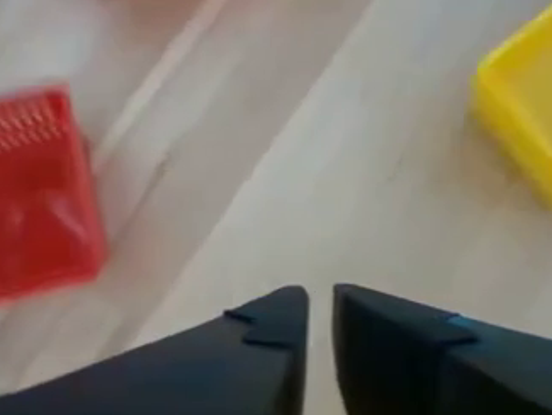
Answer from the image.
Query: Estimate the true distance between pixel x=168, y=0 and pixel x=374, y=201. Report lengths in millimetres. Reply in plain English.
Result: Measured in 3D, the distance from pixel x=168, y=0 to pixel x=374, y=201 is 193mm.
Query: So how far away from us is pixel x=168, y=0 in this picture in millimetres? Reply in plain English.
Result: Measured from the camera, pixel x=168, y=0 is 374mm away.
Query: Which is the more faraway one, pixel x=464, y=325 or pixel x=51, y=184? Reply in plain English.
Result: Of the pair pixel x=464, y=325 and pixel x=51, y=184, the one farther out is pixel x=51, y=184.
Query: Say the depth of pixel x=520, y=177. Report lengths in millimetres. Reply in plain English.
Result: Looking through the camera, pixel x=520, y=177 is about 358mm away.
